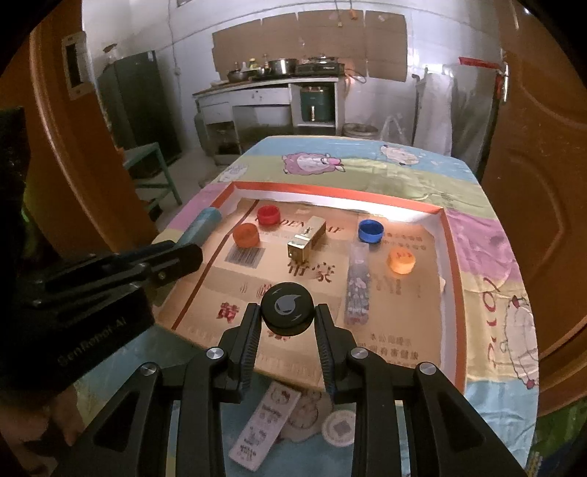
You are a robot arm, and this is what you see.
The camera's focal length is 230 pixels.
What's the distance from my viewpoint to the white printed card?

0.13 m

From this photo, how wide is the orange cap at (246,235)?

0.03 m

Which of the red cap at (266,215) and the gold box is at the front, depth-wise?

the gold box

The round white disc and the blue cap at (370,231): which one is nearer to the camera?

the round white disc

